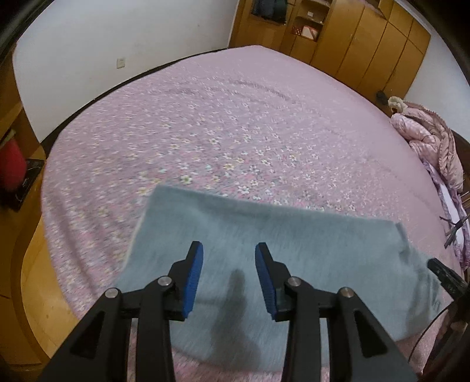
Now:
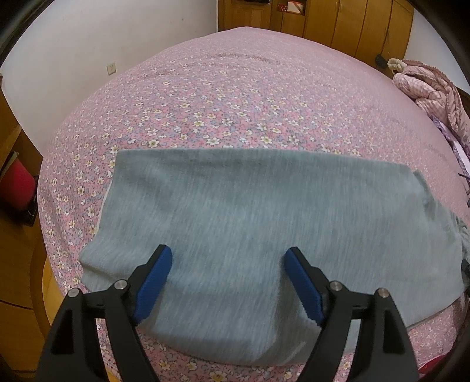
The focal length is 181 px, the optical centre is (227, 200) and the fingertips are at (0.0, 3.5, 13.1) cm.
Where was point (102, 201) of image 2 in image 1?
[133, 230]
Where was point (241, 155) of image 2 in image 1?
[270, 210]
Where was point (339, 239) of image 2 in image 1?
[333, 279]
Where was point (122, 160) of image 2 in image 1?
[159, 195]
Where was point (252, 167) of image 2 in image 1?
[277, 221]
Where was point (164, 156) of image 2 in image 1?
[203, 199]
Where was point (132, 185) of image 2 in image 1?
[168, 221]
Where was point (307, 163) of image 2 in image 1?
[317, 220]
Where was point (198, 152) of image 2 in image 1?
[235, 203]
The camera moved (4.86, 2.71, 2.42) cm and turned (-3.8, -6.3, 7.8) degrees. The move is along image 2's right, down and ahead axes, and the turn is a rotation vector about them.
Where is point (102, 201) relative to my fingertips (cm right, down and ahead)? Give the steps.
Same point in image 1: (133, 230)
Lens distortion: too large to triangulate
Depth by eye ≈ 14.1 cm
Right of the camera ≈ -11.8 cm
Down from the camera ≈ 0.1 cm
Offset = (right, down, depth) - fingertips = (-11.8, 0.1, 14.1) - (0.0, 3.5, 13.1) = (-11.8, -3.4, 1.0) cm
Would closing now pinch that exact spot? no
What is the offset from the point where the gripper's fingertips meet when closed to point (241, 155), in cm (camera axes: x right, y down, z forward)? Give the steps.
Same point in image 1: (270, 210)
Lens distortion: small
With the camera's turn undone = (270, 210) rotated by (3.8, 6.3, -7.8) degrees = (292, 191)
Shift in x = 292 - 241 = 51 px
Pixels from centre = 292 - 227 = 65 px
Depth = (focal length * move right - pixels from centre * move ahead) / shift = (181 * 4.86 - 65 * 2.42) / 51 = (879.66 - 157.3) / 51 = 722.36 / 51 = 14.2 cm
Right of the camera = (x - centre x) * depth / focal length = (241 - 227) * 14.2 / 181 = 1.1 cm
Down from the camera = (y - centre y) * depth / focal length = (155 - 200) * 14.2 / 181 = -3.5 cm
Offset = (right, down, depth) - fingertips = (1.1, -3.5, 14.2) - (0.0, 3.5, 13.1) = (1.1, -7.0, 1.1) cm
Would closing now pinch that exact spot? no
